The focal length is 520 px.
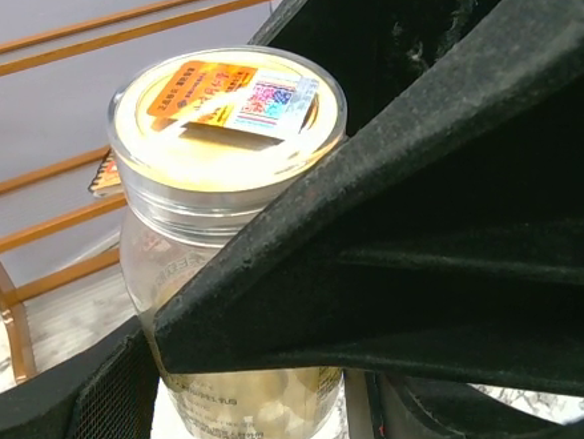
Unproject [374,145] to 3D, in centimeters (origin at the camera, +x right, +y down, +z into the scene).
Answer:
(1.0, -0.9, 6.5)

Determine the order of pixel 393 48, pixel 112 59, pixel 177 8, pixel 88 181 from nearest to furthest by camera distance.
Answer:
pixel 393 48 < pixel 177 8 < pixel 88 181 < pixel 112 59

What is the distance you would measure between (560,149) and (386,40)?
0.200ft

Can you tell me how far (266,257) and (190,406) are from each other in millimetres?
63

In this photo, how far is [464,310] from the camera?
84 mm

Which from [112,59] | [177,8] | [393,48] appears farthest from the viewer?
[112,59]

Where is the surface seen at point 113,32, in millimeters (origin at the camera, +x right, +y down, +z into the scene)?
(-164, -171, 483)

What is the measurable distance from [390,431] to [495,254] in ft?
0.128

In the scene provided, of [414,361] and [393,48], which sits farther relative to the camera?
[393,48]

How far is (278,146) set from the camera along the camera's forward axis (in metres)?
0.079

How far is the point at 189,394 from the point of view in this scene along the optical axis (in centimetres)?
11.5

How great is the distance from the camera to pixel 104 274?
2.168ft

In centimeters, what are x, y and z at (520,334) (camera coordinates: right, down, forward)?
(3.8, 1.9, 8.5)

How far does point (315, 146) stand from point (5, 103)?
62.6cm

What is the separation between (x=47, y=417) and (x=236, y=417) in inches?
2.07

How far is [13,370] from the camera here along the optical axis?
491 mm

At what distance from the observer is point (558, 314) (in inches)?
3.38

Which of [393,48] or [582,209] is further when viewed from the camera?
[393,48]

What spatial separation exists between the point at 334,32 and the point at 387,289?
0.202ft

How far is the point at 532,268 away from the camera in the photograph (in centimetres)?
7.0

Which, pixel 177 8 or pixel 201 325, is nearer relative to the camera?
pixel 201 325

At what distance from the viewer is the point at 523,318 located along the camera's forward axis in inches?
3.39

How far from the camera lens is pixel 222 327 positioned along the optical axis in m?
0.080
